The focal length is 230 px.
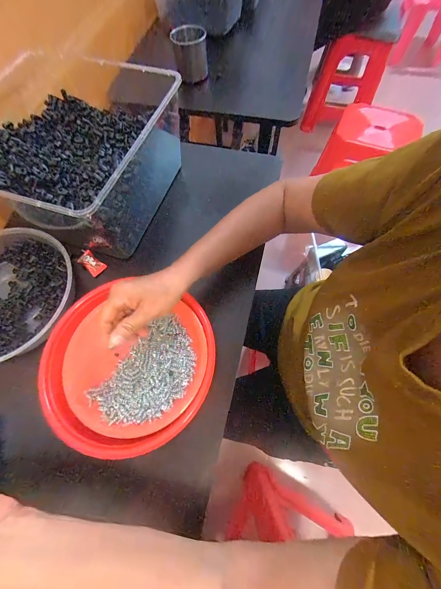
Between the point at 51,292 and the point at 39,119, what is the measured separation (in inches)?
13.05

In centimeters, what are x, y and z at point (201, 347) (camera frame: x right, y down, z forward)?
(-2.7, 7.8, 33.5)

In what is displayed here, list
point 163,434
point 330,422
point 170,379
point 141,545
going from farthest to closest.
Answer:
point 170,379, point 163,434, point 330,422, point 141,545

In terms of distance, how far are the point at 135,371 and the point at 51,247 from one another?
0.267m

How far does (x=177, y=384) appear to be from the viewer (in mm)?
317

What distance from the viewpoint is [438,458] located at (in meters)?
0.187

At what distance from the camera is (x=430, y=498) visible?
177mm

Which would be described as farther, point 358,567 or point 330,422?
point 330,422

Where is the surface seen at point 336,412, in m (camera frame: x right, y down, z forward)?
(0.133, 0.136, 0.263)

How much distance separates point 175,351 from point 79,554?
8.09 inches

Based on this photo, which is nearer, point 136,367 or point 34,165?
point 136,367

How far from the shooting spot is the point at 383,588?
153 millimetres

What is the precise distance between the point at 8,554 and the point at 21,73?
2.238 ft

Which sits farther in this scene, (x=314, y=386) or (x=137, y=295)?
(x=314, y=386)

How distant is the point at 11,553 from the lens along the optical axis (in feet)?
0.606

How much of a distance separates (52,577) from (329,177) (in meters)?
0.452

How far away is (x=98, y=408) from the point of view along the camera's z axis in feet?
1.009

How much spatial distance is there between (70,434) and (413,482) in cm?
36.7

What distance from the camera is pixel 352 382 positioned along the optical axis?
0.271 meters

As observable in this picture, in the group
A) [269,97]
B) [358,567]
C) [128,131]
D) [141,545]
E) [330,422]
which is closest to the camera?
[358,567]

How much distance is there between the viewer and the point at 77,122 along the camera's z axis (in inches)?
18.19

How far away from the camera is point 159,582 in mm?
187

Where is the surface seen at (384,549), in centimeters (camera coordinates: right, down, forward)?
(12.1, 18.9, 16.7)
